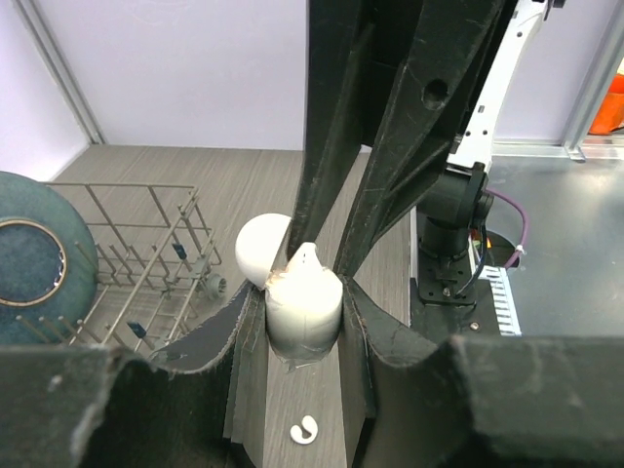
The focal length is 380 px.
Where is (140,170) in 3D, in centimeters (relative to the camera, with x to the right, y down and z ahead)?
(-34.6, -13.3, 76.6)

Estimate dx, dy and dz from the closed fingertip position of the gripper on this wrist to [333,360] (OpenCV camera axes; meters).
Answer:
(0.028, 0.126, 0.295)

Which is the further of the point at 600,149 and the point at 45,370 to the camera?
the point at 600,149

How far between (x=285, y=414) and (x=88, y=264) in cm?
30.4

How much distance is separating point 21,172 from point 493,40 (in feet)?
2.85

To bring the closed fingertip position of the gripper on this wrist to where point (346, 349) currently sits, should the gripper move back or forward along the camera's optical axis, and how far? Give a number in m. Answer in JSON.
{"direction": "back", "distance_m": 0.042}

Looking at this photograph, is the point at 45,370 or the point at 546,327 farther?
the point at 546,327

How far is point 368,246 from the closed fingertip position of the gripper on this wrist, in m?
0.03

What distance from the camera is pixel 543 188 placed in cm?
63.5

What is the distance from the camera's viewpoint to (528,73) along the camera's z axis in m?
0.65

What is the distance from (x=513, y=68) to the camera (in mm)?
414

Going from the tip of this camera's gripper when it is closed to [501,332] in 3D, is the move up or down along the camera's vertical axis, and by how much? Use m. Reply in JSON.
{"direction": "down", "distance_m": 0.096}

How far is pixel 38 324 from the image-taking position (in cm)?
41.0

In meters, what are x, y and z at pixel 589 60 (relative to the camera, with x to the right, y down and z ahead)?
(0.453, -0.287, 0.620)

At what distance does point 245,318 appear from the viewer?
0.10 m

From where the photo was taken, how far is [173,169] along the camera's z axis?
760mm

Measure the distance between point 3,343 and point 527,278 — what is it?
61.5 cm

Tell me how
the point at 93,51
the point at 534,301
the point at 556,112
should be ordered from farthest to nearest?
the point at 93,51, the point at 556,112, the point at 534,301

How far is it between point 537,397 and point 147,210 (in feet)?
2.34

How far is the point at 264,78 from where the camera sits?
728 mm

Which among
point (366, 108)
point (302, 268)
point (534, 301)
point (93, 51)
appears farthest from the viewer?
point (93, 51)

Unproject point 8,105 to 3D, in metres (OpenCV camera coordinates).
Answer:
(-0.564, -0.241, 0.700)

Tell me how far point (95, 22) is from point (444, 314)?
0.80 meters

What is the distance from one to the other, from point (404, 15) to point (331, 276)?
0.09m

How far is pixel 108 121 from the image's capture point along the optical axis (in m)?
0.86

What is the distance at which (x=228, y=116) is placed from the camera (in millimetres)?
799
